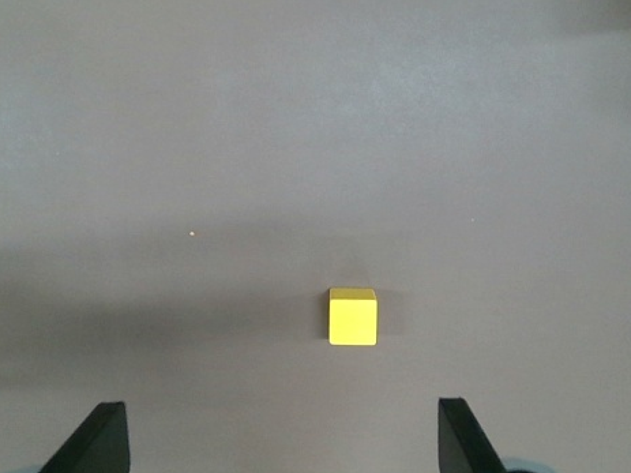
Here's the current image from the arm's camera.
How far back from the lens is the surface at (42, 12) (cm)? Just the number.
55.0
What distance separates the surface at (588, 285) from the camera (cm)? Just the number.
58.4
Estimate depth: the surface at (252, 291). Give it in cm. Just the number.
59.4
